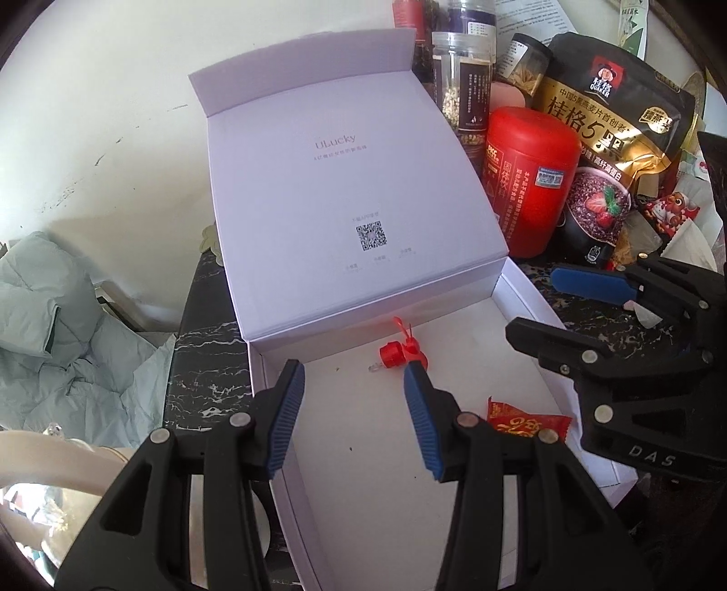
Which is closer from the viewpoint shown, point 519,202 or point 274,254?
point 274,254

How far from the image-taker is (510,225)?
0.836ft

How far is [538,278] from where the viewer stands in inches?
10.42

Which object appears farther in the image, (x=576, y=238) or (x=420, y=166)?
(x=576, y=238)

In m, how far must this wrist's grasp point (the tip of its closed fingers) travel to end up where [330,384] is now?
0.103

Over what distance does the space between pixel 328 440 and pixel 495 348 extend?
16.1 centimetres

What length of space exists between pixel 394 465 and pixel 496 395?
0.099 meters

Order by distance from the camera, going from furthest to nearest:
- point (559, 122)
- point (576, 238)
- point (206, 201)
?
point (206, 201), point (576, 238), point (559, 122)

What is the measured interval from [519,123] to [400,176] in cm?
12.7

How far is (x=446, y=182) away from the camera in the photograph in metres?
0.214

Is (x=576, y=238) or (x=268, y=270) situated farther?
(x=576, y=238)

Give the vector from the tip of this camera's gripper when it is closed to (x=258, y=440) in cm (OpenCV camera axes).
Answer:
(-2.8, 0.9, -6.1)

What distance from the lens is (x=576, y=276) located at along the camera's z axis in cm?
12.6

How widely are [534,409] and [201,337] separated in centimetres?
33.2

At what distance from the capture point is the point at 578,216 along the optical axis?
0.784 feet

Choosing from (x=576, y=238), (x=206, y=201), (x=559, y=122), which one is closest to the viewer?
(x=559, y=122)

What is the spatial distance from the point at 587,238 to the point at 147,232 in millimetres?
732

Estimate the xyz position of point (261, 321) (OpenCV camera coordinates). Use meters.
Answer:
(-0.067, 0.022, 0.193)

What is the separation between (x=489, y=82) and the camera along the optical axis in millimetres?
191

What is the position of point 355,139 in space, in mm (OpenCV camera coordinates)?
(0, -130, 215)

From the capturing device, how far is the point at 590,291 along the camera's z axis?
121 mm

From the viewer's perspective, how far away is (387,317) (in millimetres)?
220

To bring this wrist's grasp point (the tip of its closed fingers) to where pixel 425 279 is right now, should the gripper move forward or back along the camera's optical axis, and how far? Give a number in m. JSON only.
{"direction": "forward", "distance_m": 0.073}

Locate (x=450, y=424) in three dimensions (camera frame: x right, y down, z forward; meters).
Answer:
(0.029, 0.041, 0.075)

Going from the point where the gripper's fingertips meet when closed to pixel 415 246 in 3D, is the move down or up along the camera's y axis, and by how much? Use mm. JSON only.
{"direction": "up", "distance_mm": 69}

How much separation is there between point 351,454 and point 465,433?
14.5cm

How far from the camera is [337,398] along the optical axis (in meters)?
0.213
